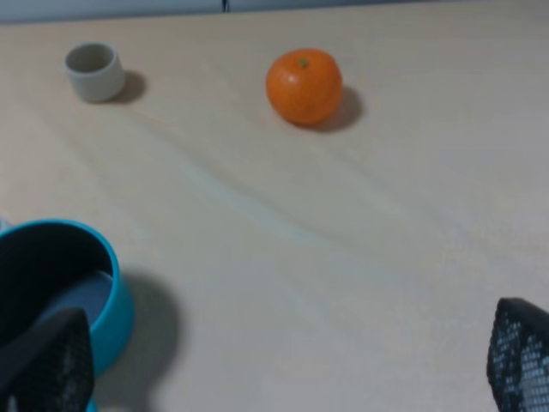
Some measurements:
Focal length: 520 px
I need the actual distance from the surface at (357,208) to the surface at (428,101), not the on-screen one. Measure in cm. 15.5cm
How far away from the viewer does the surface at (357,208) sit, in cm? 45.7cm
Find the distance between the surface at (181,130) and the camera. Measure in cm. 51.7cm
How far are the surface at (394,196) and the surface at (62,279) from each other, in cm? 28.6cm
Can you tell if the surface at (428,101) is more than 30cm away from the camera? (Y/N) Y
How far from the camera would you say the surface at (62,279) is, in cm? 41.9cm
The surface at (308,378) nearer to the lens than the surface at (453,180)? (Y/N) Y
